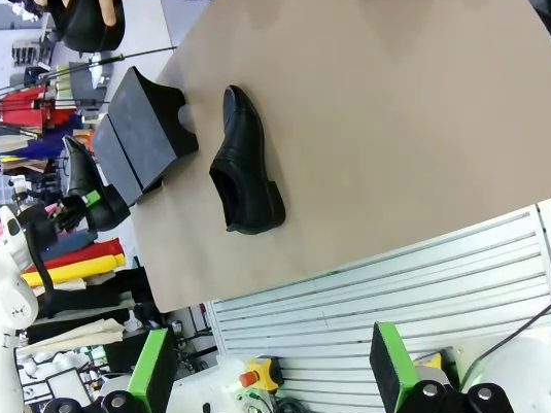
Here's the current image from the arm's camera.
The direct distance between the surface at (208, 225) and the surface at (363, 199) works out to 41.7cm.
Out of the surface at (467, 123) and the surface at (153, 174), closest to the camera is the surface at (467, 123).
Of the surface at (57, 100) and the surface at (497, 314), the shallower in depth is the surface at (497, 314).
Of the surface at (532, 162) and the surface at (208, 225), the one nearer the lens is the surface at (532, 162).
